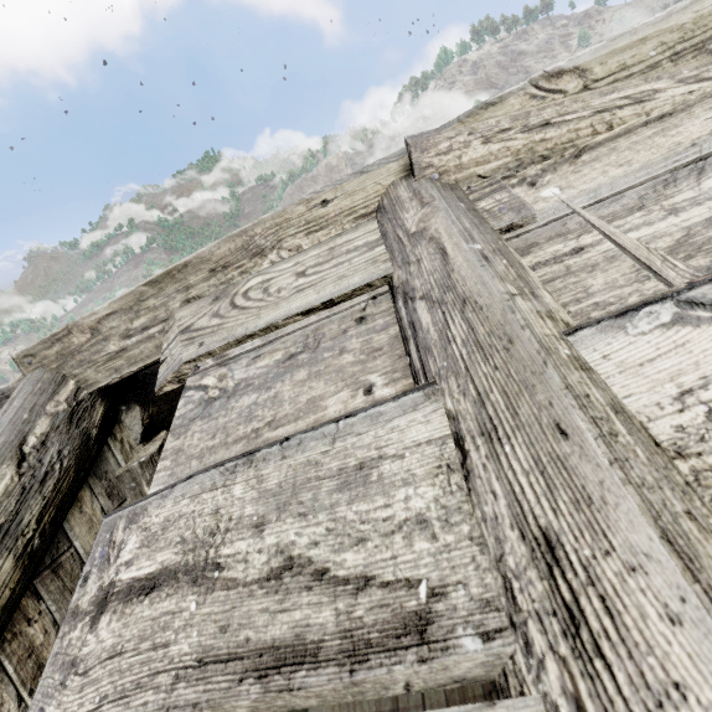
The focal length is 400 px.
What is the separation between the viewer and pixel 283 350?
59.7 inches

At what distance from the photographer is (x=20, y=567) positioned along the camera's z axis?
1859 millimetres

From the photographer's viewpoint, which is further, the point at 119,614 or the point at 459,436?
the point at 119,614

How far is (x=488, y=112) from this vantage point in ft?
5.50

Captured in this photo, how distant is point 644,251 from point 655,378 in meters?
0.50

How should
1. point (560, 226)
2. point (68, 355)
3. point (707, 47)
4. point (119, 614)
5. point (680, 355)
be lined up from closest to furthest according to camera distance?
point (680, 355), point (119, 614), point (560, 226), point (707, 47), point (68, 355)

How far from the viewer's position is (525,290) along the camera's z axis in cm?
104

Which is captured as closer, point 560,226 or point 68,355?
point 560,226

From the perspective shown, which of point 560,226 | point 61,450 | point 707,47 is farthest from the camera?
point 61,450

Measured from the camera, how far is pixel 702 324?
77 cm

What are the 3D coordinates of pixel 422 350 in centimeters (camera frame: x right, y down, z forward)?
(19, -2, 111)

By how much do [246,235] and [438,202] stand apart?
102cm

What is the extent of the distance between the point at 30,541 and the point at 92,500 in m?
0.42

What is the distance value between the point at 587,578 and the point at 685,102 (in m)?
1.78

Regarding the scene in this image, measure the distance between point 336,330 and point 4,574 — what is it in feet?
5.98

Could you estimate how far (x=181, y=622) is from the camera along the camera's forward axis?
913mm

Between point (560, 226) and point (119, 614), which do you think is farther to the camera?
point (560, 226)

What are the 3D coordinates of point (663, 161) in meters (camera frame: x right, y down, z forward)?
(1.01, -0.64, 1.26)

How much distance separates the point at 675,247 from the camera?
1.02 meters

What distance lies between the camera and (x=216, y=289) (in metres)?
2.13

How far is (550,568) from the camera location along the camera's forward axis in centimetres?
60

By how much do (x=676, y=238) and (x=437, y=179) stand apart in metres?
0.94

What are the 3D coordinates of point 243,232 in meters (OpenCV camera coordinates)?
(-0.57, -0.63, 2.02)
